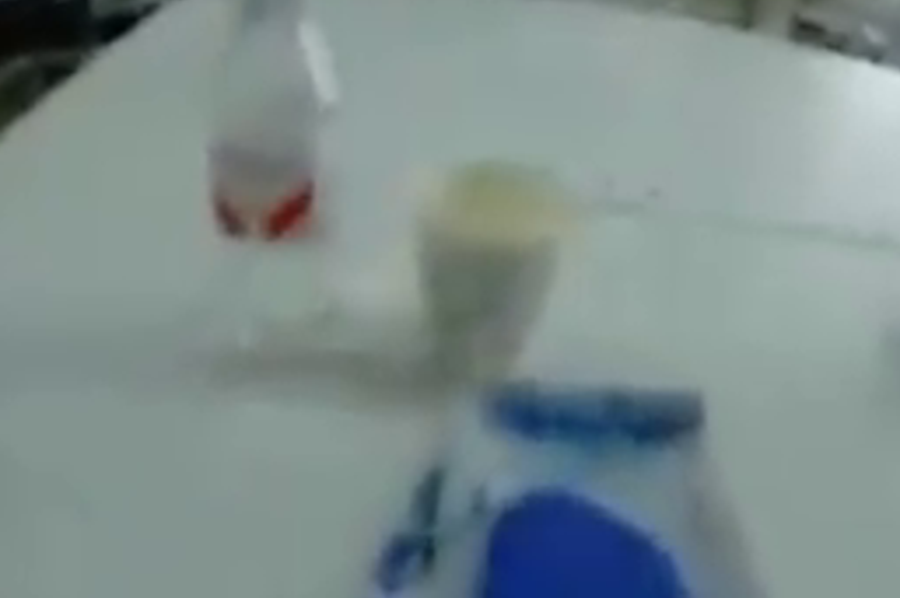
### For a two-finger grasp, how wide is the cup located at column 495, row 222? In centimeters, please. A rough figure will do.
5 centimeters

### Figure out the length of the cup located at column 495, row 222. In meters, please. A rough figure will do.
0.09 meters

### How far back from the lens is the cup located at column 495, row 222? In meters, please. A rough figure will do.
0.30 meters

